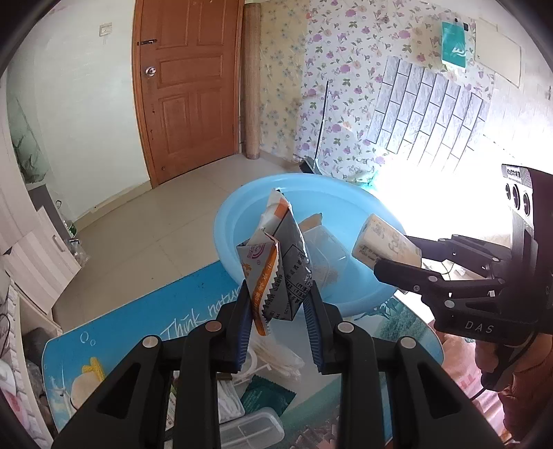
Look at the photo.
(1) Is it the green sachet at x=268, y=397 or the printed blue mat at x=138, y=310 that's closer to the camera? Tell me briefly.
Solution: The green sachet is closer to the camera.
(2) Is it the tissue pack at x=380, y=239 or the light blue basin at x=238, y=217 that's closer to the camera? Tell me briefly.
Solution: The tissue pack is closer to the camera.
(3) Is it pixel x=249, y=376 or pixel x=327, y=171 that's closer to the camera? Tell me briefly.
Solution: Pixel x=249, y=376 is closer to the camera.
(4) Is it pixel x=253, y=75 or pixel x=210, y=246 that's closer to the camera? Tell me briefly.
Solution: Pixel x=210, y=246 is closer to the camera.
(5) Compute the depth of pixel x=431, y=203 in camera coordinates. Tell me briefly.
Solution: Around 104.3 cm.
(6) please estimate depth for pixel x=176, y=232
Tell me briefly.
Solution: Somewhere near 111.4 cm.
